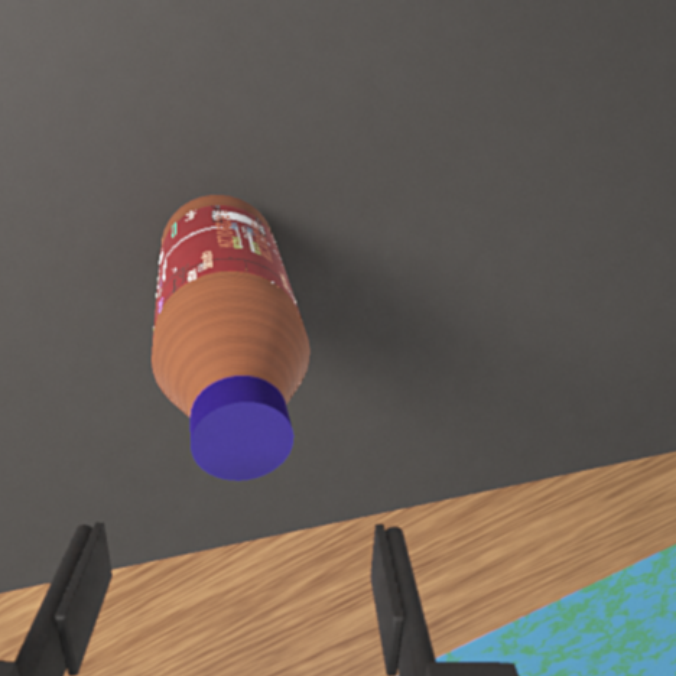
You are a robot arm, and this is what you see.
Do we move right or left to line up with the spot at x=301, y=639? right
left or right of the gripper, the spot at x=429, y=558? right
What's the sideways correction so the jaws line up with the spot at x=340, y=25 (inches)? right by 1.3 in
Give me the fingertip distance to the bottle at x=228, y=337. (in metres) 0.068 m
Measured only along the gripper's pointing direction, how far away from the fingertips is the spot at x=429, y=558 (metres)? 0.235 m
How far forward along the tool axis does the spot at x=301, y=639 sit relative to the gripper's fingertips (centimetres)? 23.2 cm
